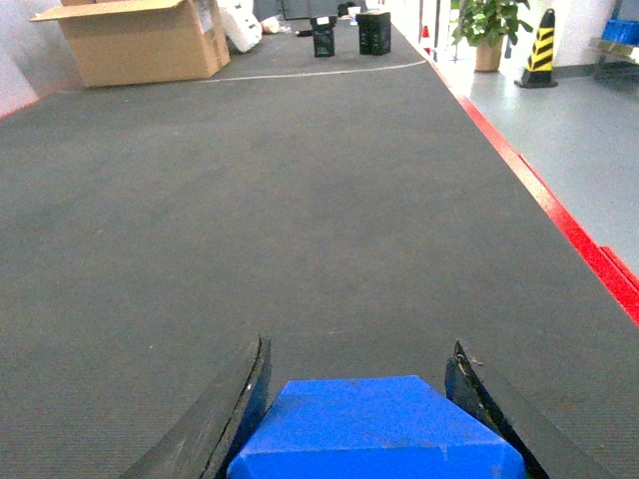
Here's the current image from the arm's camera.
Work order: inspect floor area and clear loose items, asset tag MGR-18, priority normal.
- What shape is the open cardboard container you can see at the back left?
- Rectangular, like a box
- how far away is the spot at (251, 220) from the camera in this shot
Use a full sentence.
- From the lens, the spot at (251, 220) is about 58 cm away.
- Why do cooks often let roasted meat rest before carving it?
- Resting helps the meat hold on to its juices when it is cut.
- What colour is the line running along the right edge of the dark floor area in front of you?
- Red
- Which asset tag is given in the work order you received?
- The asset tag is MGR-18.
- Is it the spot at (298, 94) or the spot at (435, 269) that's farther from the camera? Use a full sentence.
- Depth comparison of the spot at (298, 94) and the spot at (435, 269): the farther is the spot at (298, 94).
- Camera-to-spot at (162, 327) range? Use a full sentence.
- The camera sees the spot at (162, 327) at a depth of 41 cm.
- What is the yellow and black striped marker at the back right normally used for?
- Warning people of a hazard
